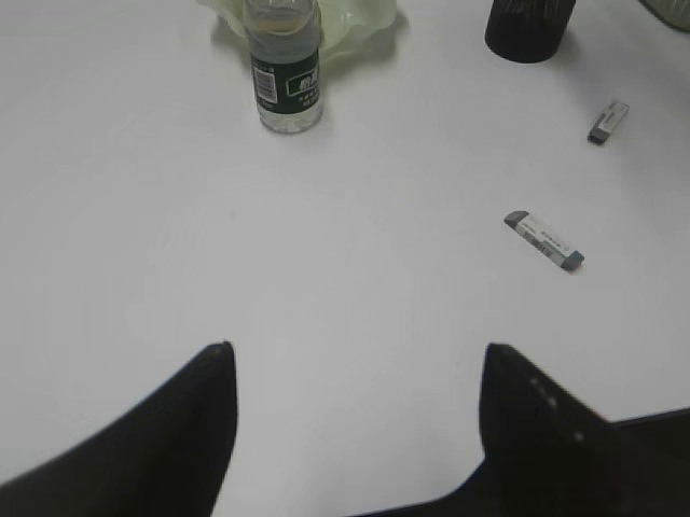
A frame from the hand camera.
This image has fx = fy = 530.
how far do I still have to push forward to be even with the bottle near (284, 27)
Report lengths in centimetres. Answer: 33.8 centimetres
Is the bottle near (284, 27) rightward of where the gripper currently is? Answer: no
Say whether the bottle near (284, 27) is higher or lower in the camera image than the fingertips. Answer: higher
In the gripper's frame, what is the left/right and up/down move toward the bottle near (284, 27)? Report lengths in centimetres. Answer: 5.2 centimetres left, 8.1 centimetres up
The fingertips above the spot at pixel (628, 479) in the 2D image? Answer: yes
